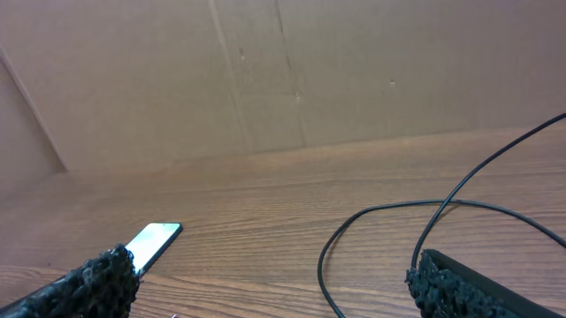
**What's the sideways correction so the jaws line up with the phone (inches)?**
Left 7.9 inches

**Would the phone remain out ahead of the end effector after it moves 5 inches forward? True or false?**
True

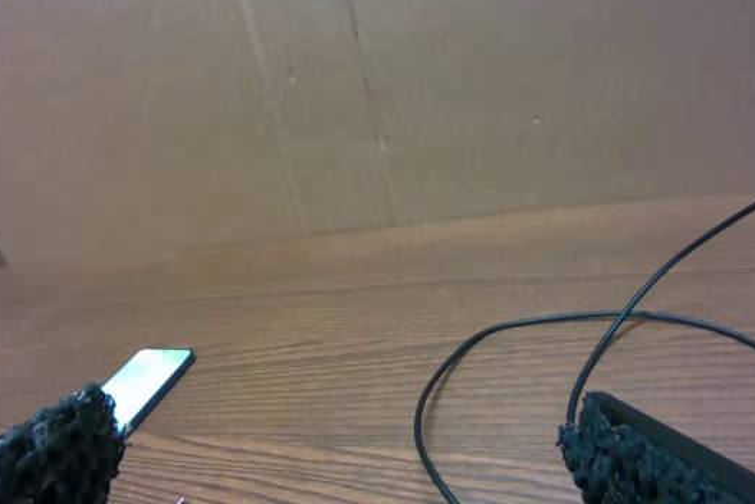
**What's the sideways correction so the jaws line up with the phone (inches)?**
Left 7.9 inches

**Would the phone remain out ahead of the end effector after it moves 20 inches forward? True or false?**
False

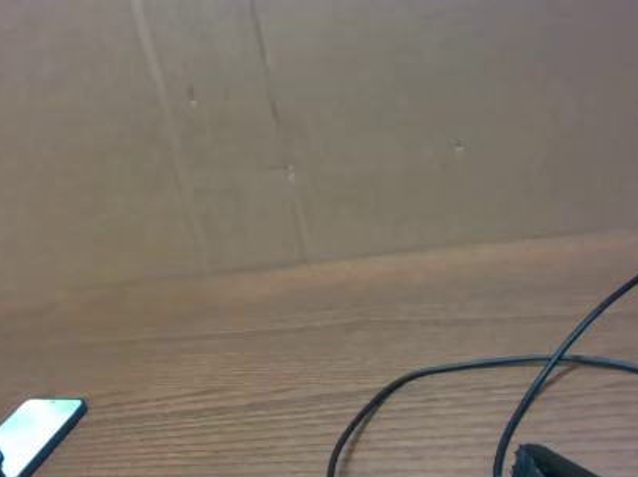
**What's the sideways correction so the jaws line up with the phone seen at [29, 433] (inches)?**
Left 8.2 inches

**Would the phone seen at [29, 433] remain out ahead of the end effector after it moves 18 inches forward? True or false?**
False

